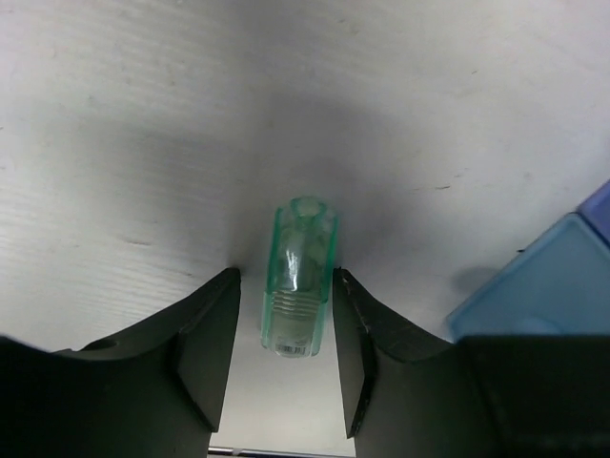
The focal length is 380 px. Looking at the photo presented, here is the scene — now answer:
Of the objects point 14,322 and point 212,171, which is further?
point 14,322

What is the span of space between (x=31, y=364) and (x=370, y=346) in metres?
0.057

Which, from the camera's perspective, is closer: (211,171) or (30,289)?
(211,171)

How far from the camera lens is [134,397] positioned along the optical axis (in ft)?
0.198

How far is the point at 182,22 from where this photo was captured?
0.088 metres

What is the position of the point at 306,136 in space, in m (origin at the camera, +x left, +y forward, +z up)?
(-0.003, 0.110, 0.028)

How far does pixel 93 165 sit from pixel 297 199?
64 mm

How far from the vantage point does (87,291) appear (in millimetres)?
153

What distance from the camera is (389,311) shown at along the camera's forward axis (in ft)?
0.318

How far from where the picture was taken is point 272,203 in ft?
0.414

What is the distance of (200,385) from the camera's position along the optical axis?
3.87 inches

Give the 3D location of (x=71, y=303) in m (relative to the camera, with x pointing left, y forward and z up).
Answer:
(0.097, 0.159, -0.030)

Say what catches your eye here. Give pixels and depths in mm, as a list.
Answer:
- pale green marker (304, 247): 131 mm
- white table (143, 114): 103 mm

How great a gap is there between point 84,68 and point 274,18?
5.0 centimetres

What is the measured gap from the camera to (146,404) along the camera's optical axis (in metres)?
0.065

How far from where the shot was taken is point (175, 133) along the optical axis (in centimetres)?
10.7

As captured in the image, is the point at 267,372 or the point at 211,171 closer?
the point at 211,171
